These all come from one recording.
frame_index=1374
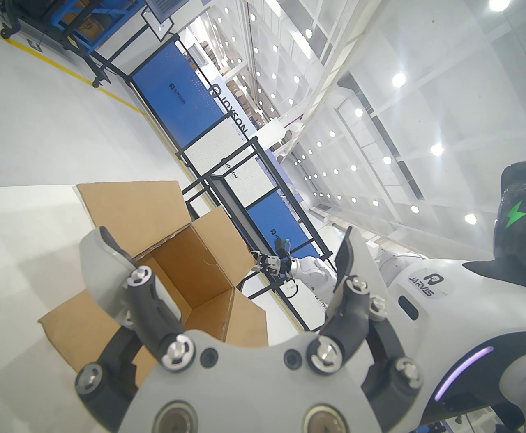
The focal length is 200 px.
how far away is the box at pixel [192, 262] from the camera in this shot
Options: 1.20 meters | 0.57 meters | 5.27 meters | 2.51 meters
0.57 meters

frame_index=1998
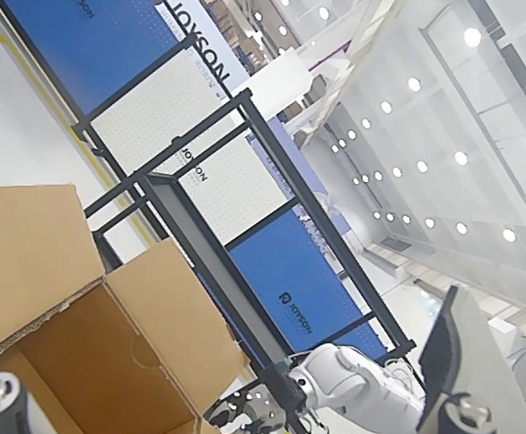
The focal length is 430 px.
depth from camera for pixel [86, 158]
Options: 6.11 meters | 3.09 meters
3.09 meters

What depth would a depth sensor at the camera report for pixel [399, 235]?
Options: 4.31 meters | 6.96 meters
6.96 meters

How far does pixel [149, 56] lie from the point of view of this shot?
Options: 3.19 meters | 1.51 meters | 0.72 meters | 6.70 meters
3.19 meters

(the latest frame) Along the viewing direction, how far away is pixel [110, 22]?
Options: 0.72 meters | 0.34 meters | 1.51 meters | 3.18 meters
3.18 meters

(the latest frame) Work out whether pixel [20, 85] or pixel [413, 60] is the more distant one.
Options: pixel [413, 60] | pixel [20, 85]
pixel [413, 60]

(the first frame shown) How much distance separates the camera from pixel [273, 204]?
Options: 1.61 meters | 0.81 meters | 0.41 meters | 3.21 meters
3.21 meters

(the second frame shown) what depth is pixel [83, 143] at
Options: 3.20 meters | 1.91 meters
3.20 meters

